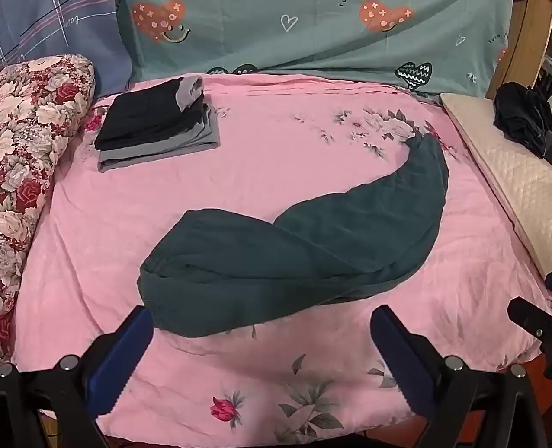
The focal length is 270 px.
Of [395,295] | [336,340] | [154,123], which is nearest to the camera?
[336,340]

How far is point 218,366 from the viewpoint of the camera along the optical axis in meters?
0.26

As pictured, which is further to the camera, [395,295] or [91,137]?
[91,137]

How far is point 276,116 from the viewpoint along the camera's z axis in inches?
21.75

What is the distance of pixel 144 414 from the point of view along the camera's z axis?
8.31 inches

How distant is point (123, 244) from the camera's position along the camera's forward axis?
0.35 m

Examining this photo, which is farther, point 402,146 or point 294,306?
point 402,146

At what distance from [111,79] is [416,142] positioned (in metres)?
0.78

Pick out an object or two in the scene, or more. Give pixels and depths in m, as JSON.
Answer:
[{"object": "dark green pants", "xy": [287, 255], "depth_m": 0.341}, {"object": "pink sheet", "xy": [261, 389], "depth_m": 0.246}]

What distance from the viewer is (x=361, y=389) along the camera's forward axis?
0.25m

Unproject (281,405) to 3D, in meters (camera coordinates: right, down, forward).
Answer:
(0.009, 0.192, 0.235)

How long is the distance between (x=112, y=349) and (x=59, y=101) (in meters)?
0.63

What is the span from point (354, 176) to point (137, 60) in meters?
0.67

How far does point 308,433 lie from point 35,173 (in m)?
0.60

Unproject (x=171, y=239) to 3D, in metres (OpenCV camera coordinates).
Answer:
(-0.141, 0.020, 0.343)

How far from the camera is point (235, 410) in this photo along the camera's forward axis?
0.751 feet

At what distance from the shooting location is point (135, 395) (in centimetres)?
22.3

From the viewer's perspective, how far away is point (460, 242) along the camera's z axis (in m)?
0.39
